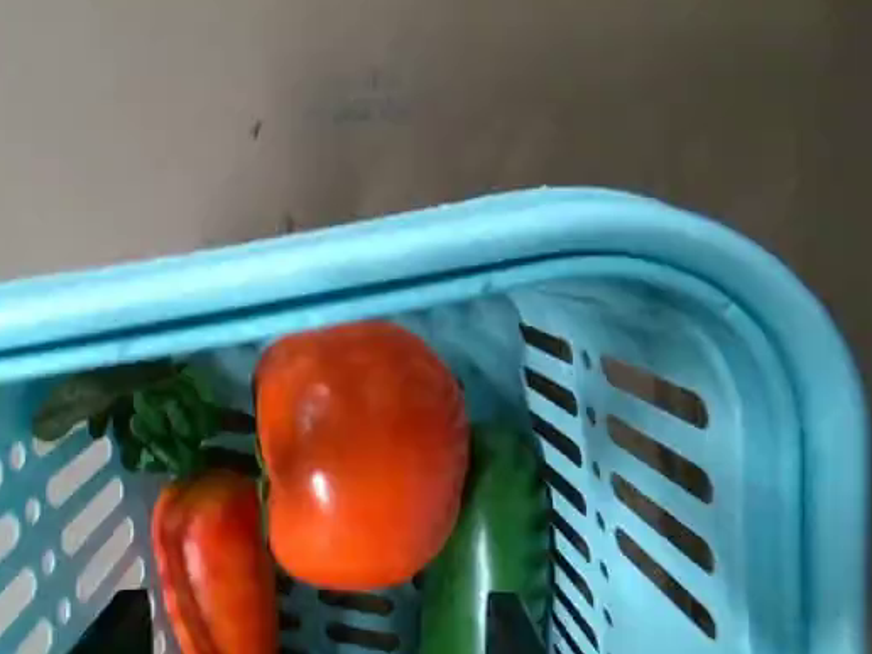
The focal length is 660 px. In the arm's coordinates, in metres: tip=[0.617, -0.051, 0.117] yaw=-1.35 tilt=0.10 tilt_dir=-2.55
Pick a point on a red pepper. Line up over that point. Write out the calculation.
Red pepper: at (217, 583)
Spot straight below the gripper: (325, 532)
Error right in the image ~ -0.039 m
Error up in the image ~ -0.034 m
Image right, in the arm's axes = (cos(yaw), sin(yaw)) = (cos(-1.35), sin(-1.35)) = (0.219, -0.976)
Image up, in the arm's axes = (-sin(yaw), cos(yaw)) = (0.976, 0.219)
Move = error right * image right + error up * image up = -0.039 * (0.219, -0.976) + (-0.034) * (0.976, 0.219) = (-0.042, 0.031) m
Target = tip + move = (0.617, -0.051) + (-0.042, 0.031) = (0.575, -0.020) m
Distance to move = sqrt((-0.042)**2 + 0.031**2) = 0.052 m
Lined up already (within 0.02 m)? 0.052 >= 0.02, so no
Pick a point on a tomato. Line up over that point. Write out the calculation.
Tomato: at (360, 458)
Spot straight below the gripper: (325, 532)
Error right in the image ~ 0.010 m
Error up in the image ~ 0.023 m
Image right, in the arm's axes = (cos(yaw), sin(yaw)) = (cos(-1.35), sin(-1.35)) = (0.219, -0.976)
Image up, in the arm's axes = (-sin(yaw), cos(yaw)) = (0.976, 0.219)
Move = error right * image right + error up * image up = 0.010 * (0.219, -0.976) + 0.023 * (0.976, 0.219) = (0.025, -0.005) m
Target = tip + move = (0.617, -0.051) + (0.025, -0.005) = (0.642, -0.056) m
Distance to move = sqrt(0.025**2 + (-0.005)**2) = 0.025 m
Lined up already (within 0.02 m)? 0.025 >= 0.02, so no
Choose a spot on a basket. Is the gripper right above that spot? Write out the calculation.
Basket: at (321, 267)
Spot straight below the gripper: (325, 532)
Error right in the image ~ 0.002 m
Error up in the image ~ 0.081 m
Image right, in the arm's axes = (cos(yaw), sin(yaw)) = (cos(-1.35), sin(-1.35)) = (0.219, -0.976)
Image up, in the arm's axes = (-sin(yaw), cos(yaw)) = (0.976, 0.219)
Move = error right * image right + error up * image up = 0.002 * (0.219, -0.976) + 0.081 * (0.976, 0.219) = (0.079, 0.016) m
Target = tip + move = (0.617, -0.051) + (0.079, 0.016) = (0.696, -0.035) m
Distance to move = sqrt(0.079**2 + 0.016**2) = 0.081 m
Lined up (within 0.02 m)? 0.081 >= 0.02, so no
